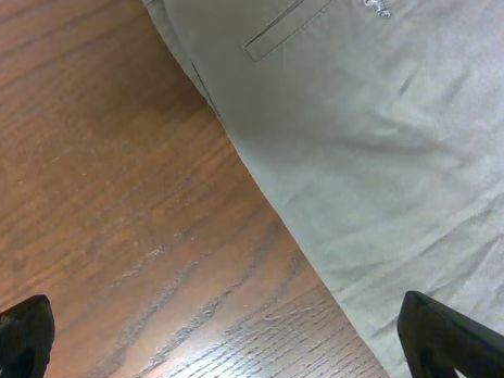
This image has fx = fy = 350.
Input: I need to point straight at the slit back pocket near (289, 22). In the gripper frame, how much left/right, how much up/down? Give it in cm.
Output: Right 3.5 cm, up 7.7 cm.
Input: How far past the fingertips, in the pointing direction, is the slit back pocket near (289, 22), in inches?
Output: 5.5 in.
